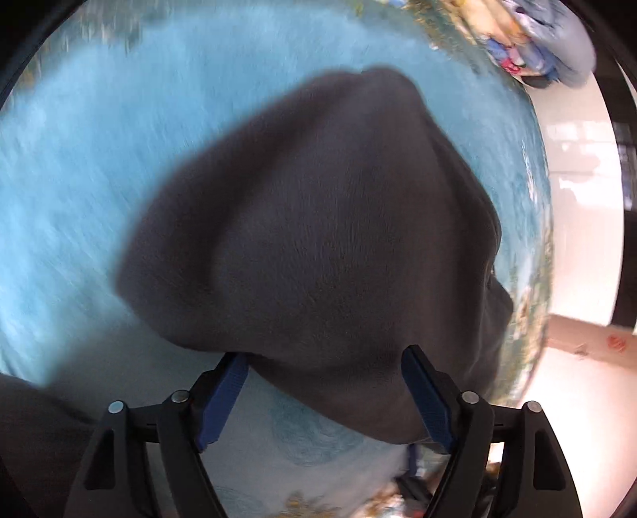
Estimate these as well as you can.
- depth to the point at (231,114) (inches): 4.6
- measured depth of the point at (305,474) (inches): 7.1
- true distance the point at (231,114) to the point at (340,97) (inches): 2.7
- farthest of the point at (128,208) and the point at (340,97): point at (340,97)
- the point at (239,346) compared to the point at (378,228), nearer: point at (239,346)
